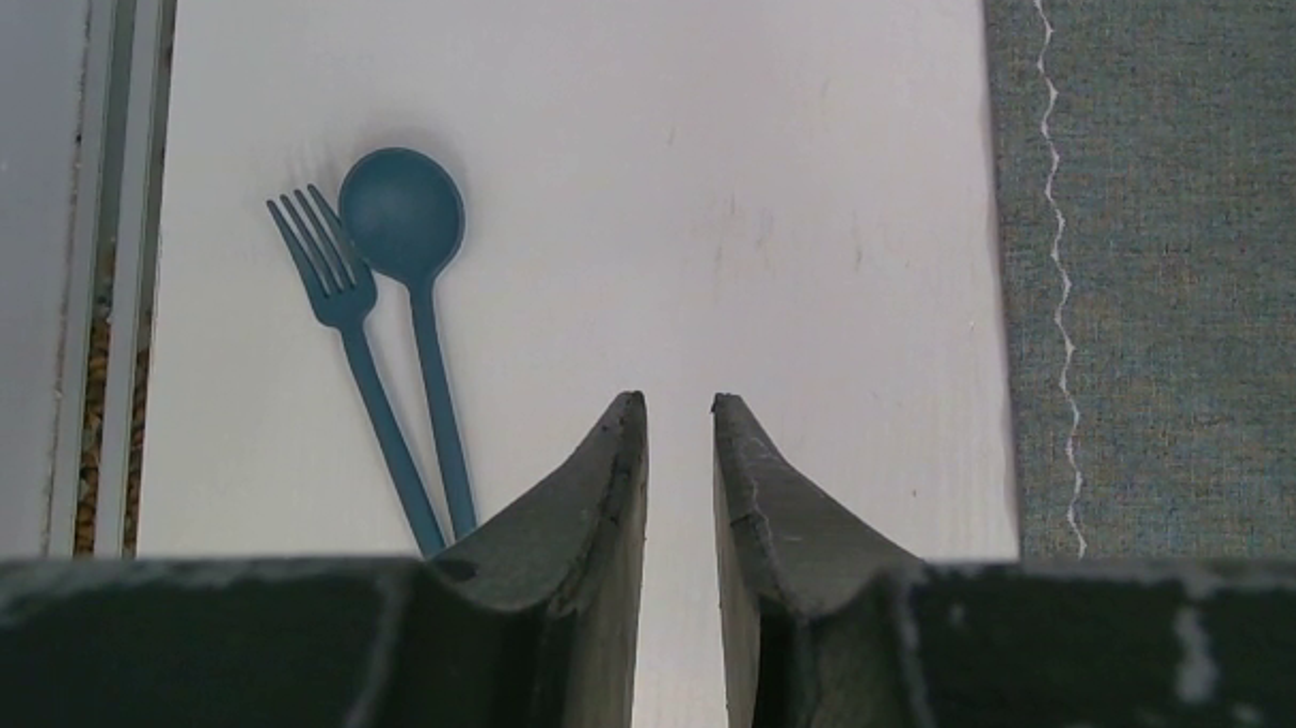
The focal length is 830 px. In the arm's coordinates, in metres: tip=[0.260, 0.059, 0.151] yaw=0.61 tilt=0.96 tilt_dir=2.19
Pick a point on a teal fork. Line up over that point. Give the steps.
Teal fork: pixel (342, 331)
Where the gripper would land: (691, 399)
Error right in the picture ≈ -0.121 m
Error up in the picture ≈ 0.024 m
Picture right, in the arm's axes = (cos(yaw), sin(yaw)) = (cos(0.61), sin(0.61)) = (0.820, 0.573)
Picture up, in the arm's axes = (-sin(yaw), cos(yaw)) = (-0.573, 0.820)
Move = error right * picture right + error up * picture up = -0.121 * (0.820, 0.573) + 0.024 * (-0.573, 0.820) = (-0.113, -0.050) m
Target = tip + move = (0.260, 0.059) + (-0.113, -0.050) = (0.147, 0.009) m
Length of the move = sqrt((-0.113)^2 + (-0.050)^2) = 0.124 m
Lined up already (within 0.02 m)? 0.124 >= 0.02, so no
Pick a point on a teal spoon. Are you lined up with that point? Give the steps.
Teal spoon: pixel (411, 265)
Where the gripper would land: (691, 399)
Error right in the picture ≈ -0.095 m
Error up in the picture ≈ 0.046 m
Picture right, in the arm's axes = (cos(yaw), sin(yaw)) = (cos(0.61), sin(0.61)) = (0.820, 0.573)
Picture up, in the arm's axes = (-sin(yaw), cos(yaw)) = (-0.573, 0.820)
Move = error right * picture right + error up * picture up = -0.095 * (0.820, 0.573) + 0.046 * (-0.573, 0.820) = (-0.104, -0.017) m
Target = tip + move = (0.260, 0.059) + (-0.104, -0.017) = (0.156, 0.042) m
Length of the move = sqrt((-0.104)^2 + (-0.017)^2) = 0.105 m
Lined up (within 0.02 m)? 0.105 >= 0.02, so no
